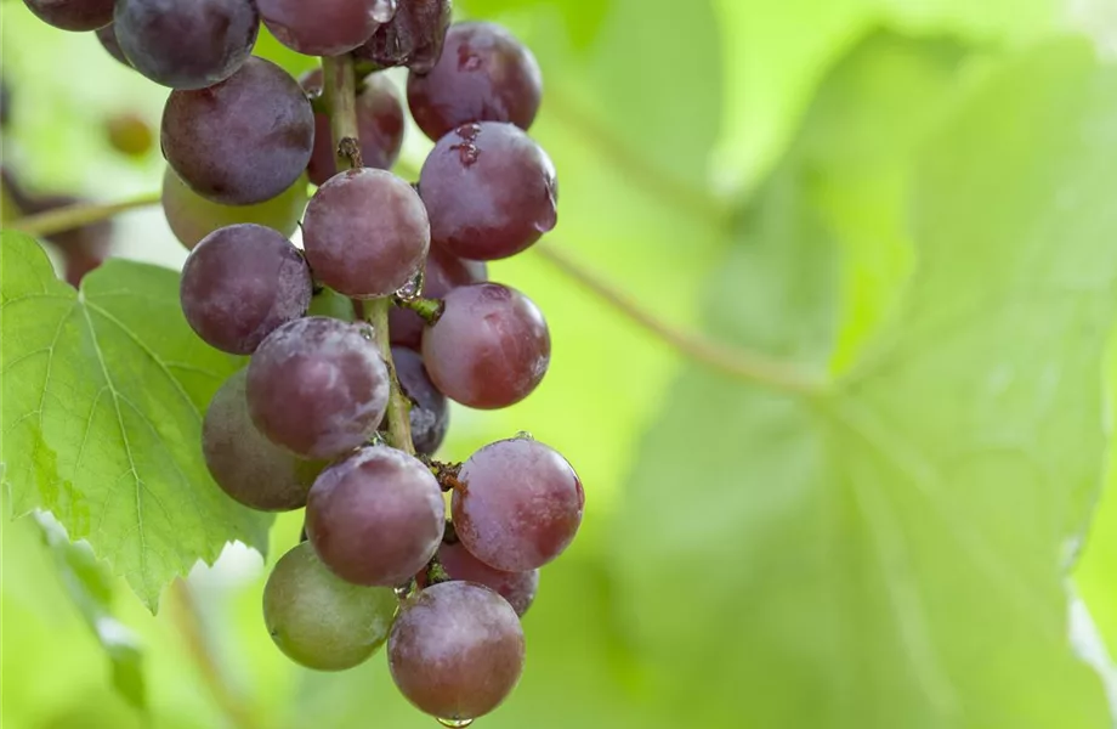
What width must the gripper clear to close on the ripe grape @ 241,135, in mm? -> 17 mm
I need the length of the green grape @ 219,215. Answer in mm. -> 18 mm
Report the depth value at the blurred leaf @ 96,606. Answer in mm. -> 262 mm
